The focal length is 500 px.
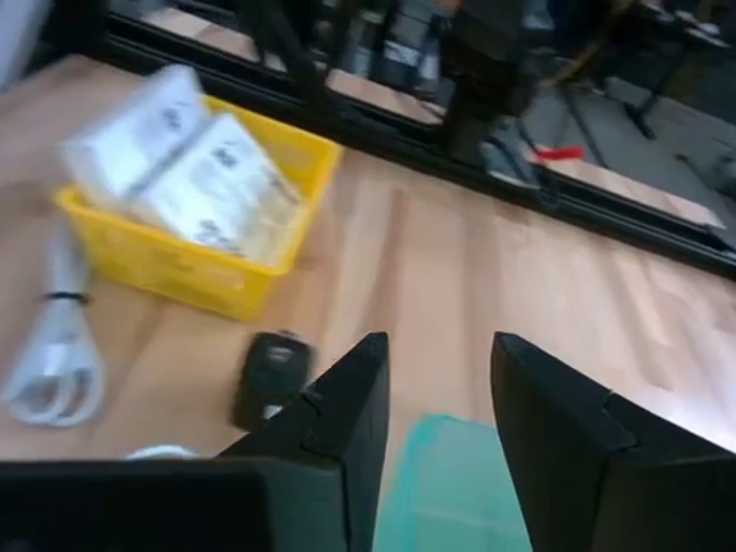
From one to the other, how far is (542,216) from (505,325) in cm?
18.7

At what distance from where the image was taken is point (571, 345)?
14.32 inches

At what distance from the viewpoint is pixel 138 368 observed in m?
0.253

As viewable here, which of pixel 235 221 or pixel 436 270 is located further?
pixel 436 270

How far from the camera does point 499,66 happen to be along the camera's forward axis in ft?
1.332

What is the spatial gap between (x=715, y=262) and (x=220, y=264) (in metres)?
0.525

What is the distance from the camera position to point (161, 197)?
263 mm

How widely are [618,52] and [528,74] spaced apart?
3.595m

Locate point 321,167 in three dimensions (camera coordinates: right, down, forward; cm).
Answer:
(-3.2, -7.6, 35.2)

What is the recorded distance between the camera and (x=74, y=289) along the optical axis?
258mm

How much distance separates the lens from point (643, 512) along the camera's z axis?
53 millimetres

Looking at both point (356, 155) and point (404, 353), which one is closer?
point (404, 353)

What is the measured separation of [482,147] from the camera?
1.582ft

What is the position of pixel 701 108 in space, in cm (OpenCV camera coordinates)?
(250.0, -125.9, 355.0)

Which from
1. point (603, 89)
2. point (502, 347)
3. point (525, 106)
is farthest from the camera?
point (603, 89)

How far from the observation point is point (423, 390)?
294mm

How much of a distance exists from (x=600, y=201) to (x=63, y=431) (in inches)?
20.53
